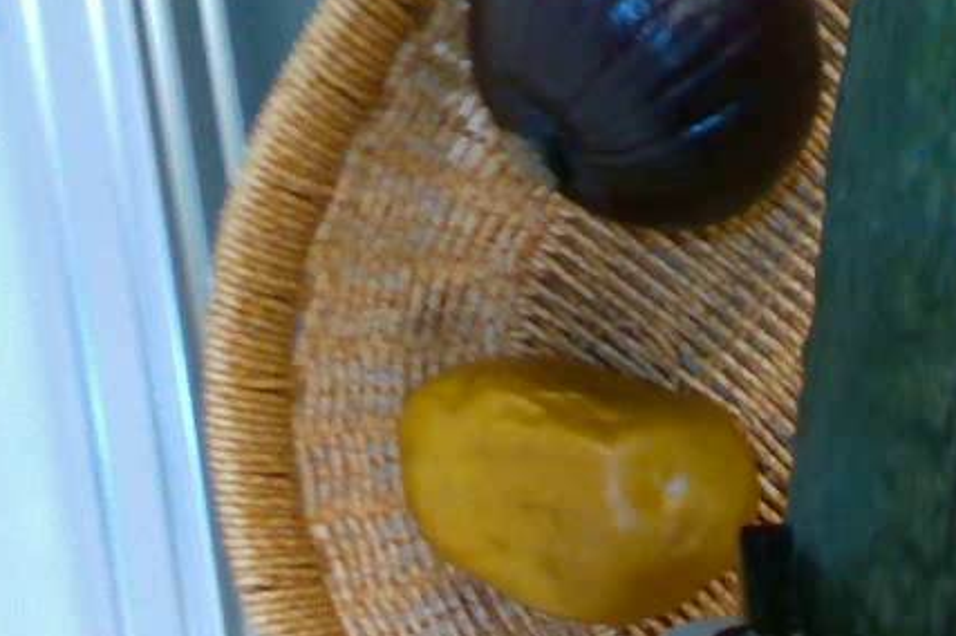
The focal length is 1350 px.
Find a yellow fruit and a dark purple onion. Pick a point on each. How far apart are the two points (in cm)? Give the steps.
Yellow fruit: at (592, 489), depth ≈ 31.3 cm
Dark purple onion: at (645, 27), depth ≈ 27.0 cm
Difference in the image plane ≈ 9.7 cm
Depth difference = 31.3 - 27.0 = 4.3 cm
Distance = sqrt(difference in the image plane^2 + depth difference^2) = sqrt(9.7^2 + 4.3^2) = 10.6 cm
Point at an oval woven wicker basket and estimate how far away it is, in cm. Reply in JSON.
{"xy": [392, 251], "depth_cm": 35.5}
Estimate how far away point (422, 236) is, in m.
0.358
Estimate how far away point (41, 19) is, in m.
0.474
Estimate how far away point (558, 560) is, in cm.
31.8
